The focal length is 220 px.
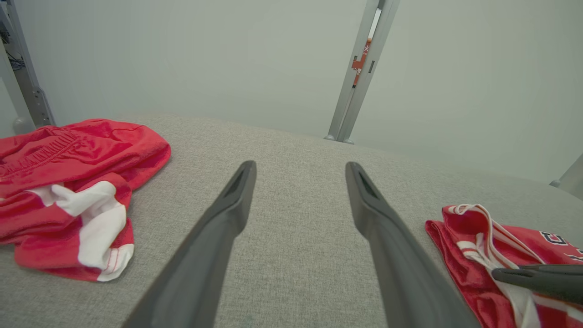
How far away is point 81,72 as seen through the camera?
26.04 inches

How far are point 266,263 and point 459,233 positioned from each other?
0.199 m

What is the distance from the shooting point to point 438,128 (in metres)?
0.738

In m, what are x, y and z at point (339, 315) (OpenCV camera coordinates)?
(0.037, 0.125, 0.171)

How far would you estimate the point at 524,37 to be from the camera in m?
0.587

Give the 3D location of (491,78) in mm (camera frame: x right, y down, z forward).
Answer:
(605, -238, 648)

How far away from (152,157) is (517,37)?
3.046 ft

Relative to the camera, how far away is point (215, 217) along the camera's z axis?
2.88 inches

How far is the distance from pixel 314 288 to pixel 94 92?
89.1 cm

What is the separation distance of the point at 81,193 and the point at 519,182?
28.24 inches

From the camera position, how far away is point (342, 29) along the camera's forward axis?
0.597m

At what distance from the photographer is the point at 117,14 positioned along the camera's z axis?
0.580 metres

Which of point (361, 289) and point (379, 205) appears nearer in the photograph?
point (379, 205)

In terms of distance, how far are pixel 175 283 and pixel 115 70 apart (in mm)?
842

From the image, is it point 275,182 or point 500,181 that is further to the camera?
point 500,181

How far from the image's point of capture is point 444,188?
35.1 centimetres

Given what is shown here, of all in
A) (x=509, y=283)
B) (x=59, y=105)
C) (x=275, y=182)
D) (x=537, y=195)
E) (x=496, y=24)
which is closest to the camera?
(x=509, y=283)

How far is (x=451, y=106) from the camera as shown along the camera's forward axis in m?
0.697

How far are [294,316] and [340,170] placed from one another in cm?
21.3

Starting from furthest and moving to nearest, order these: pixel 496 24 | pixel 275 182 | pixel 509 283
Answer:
pixel 496 24, pixel 275 182, pixel 509 283

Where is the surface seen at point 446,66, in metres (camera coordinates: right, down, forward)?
(0.453, -0.263, 0.635)

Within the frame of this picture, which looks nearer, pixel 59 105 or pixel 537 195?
pixel 537 195

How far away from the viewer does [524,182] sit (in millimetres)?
462
